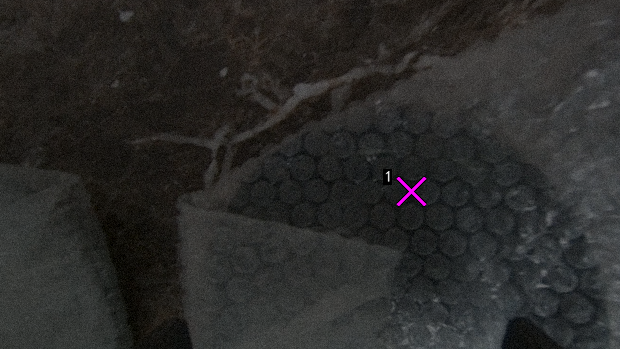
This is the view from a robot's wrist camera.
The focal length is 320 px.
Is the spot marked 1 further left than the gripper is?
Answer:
No
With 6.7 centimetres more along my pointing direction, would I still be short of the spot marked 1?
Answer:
No
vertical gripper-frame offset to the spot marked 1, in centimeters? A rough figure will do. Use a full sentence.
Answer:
The up/down offset of the spot marked 1 from the tool axis, in the gripper frame, is 2 centimetres up.
